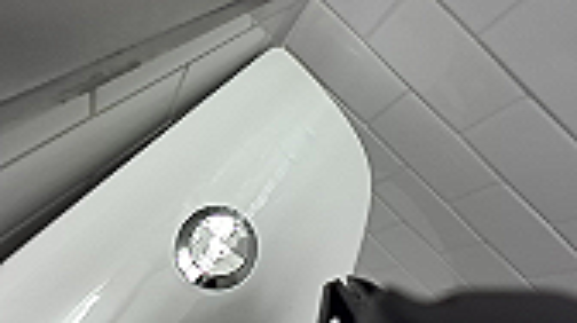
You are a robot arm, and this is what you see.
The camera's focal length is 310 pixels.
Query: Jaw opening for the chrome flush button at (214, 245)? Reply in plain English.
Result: Close to 2.2 inches.
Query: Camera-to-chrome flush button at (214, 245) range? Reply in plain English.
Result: 8.7 inches, roughly.
